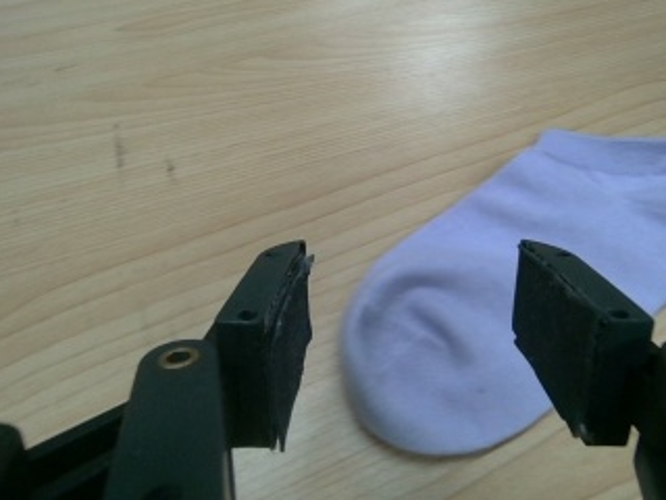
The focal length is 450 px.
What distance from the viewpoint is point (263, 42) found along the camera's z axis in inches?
10.08

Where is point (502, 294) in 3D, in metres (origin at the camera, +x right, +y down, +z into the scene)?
(0.062, 0.016, 0.161)

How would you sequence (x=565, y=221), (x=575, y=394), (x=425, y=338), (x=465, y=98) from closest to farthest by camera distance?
1. (x=575, y=394)
2. (x=425, y=338)
3. (x=565, y=221)
4. (x=465, y=98)

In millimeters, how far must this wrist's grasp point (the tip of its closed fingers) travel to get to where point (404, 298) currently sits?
48

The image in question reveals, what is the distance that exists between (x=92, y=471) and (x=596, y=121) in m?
0.245

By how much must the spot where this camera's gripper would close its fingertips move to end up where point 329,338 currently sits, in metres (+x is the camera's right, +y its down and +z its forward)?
(-0.019, 0.024, 0.050)

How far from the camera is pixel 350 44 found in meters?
0.254

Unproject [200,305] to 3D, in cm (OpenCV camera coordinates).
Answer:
(-4.9, 2.0, 17.1)

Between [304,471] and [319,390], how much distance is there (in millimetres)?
25

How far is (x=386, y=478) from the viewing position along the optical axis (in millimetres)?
138

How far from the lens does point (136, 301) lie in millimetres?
173

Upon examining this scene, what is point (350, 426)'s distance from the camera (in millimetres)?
147

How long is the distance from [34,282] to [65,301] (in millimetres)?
16

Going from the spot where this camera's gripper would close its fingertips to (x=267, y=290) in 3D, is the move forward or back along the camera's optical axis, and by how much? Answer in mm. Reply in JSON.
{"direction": "back", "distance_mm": 31}

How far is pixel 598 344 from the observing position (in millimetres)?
68

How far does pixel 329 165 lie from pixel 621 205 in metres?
0.126

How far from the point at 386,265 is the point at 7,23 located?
0.264m

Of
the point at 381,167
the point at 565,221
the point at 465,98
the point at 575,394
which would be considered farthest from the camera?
the point at 465,98

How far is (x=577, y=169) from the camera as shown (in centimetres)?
18.9

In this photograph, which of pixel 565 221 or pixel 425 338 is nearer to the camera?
pixel 425 338

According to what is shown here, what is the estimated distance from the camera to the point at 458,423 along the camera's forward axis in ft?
0.462

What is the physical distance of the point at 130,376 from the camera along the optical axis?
0.519 feet

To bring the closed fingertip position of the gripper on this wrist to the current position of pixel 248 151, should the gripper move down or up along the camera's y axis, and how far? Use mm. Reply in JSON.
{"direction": "up", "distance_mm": 53}

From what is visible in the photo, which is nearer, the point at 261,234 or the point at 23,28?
the point at 261,234

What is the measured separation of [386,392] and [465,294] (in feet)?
0.149

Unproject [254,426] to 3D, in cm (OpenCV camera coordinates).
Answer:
(-1.3, 2.9, 7.5)

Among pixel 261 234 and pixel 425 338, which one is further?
pixel 261 234
